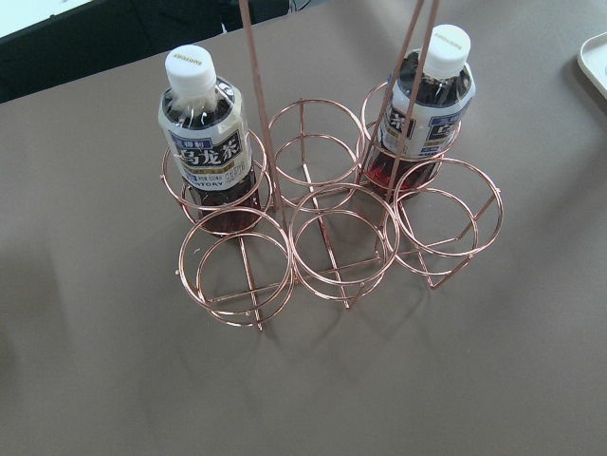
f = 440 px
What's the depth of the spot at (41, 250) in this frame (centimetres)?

about 46.8 centimetres

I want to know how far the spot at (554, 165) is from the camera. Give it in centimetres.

about 49.6 centimetres

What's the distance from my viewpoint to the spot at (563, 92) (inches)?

about 20.9 inches

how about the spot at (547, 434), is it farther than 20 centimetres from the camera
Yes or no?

yes

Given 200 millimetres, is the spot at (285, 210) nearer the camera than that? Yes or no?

no

